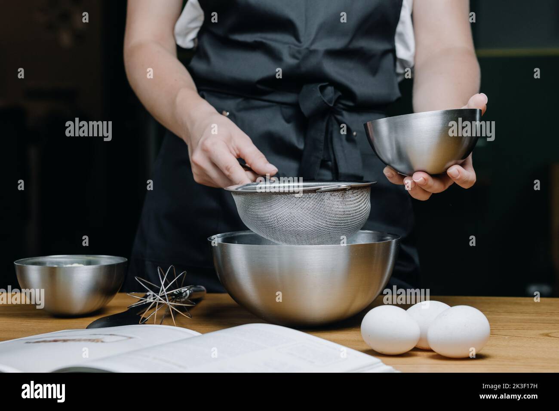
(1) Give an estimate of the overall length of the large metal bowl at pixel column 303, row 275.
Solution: 174 millimetres
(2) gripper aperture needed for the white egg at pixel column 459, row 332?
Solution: 48 millimetres
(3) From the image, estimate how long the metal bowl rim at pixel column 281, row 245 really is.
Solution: 208 millimetres
